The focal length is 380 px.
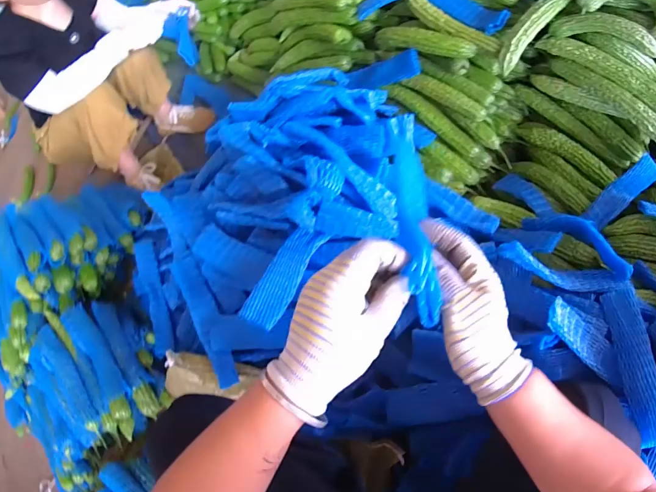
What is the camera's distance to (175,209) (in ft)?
2.216

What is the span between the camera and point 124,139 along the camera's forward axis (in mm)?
849

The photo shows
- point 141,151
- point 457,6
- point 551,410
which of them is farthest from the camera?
point 141,151

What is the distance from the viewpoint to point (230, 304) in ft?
2.109

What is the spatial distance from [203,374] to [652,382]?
2.302 feet

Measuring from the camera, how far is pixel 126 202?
830mm

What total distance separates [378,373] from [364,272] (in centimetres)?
37.3

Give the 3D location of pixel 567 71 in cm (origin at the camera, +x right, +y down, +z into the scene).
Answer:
(44.1, -35.3, 56.6)

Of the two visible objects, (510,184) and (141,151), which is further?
(141,151)

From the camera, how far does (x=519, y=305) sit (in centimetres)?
51.9

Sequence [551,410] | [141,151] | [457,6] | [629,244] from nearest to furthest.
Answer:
[551,410] < [629,244] < [457,6] < [141,151]

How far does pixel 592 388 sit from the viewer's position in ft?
0.996

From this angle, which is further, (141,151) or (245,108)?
(141,151)

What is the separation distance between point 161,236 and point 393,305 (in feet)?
2.482

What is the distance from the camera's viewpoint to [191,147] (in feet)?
3.638

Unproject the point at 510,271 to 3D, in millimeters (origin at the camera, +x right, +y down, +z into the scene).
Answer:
(286, 39, 544)

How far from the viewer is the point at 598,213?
56.2 centimetres

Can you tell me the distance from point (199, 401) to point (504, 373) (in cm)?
32.9

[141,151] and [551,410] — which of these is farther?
[141,151]

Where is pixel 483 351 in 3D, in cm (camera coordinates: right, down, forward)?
(11.9, 8.3, 26.8)

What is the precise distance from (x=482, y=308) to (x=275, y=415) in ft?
0.584

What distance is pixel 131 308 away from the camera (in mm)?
812

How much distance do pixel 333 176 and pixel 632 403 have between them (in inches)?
20.92
